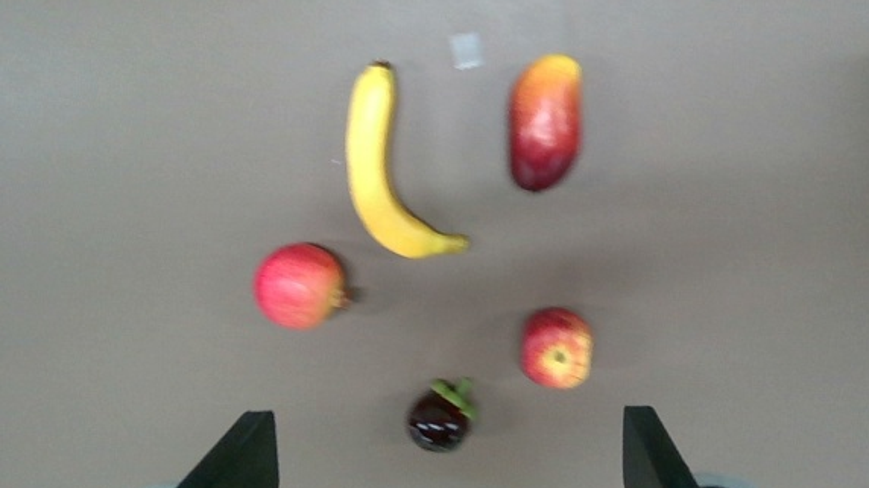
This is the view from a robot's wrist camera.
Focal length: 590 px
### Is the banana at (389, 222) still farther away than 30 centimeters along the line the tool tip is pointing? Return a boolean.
True

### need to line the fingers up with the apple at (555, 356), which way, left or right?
right

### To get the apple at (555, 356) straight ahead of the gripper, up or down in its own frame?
down

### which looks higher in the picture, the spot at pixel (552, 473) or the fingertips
The fingertips

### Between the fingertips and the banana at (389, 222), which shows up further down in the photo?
The fingertips

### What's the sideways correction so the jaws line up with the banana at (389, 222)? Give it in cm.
left 8.4

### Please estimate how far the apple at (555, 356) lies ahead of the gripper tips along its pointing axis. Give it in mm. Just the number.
358

